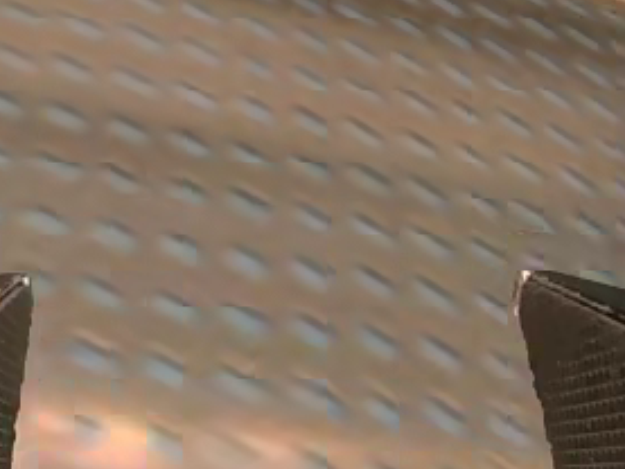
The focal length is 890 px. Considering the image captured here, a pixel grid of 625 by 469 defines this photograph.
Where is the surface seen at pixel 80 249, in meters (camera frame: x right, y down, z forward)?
(-0.051, 0.003, 0.191)

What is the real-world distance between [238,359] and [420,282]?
5.5 cm

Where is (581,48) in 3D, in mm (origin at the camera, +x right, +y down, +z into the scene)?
(83, -59, 295)

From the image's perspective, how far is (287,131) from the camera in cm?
23.4

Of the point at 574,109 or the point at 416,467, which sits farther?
the point at 574,109

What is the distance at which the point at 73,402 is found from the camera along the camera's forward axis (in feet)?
0.559

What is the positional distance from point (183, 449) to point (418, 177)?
4.08 inches

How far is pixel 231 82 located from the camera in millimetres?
236

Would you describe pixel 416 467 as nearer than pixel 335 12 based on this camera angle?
Yes

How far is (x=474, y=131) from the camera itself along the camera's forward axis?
260 mm

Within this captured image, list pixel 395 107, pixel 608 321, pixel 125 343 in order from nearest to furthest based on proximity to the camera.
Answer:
pixel 608 321 → pixel 125 343 → pixel 395 107

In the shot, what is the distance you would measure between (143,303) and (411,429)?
6.4cm

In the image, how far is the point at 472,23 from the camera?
0.928 feet

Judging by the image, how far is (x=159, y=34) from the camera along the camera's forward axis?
0.235 meters

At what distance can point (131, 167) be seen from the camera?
20.8cm

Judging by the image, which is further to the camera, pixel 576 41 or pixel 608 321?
pixel 576 41

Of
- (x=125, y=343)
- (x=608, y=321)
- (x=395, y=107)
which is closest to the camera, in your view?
(x=608, y=321)

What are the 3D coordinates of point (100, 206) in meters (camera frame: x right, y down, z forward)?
(-0.048, -0.006, 0.199)

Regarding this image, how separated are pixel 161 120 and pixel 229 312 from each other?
55 mm

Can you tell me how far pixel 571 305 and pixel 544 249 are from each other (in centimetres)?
15.3

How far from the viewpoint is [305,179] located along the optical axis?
0.227 metres

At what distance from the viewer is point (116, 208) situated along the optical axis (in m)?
0.200

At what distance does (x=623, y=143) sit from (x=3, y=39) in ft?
0.595
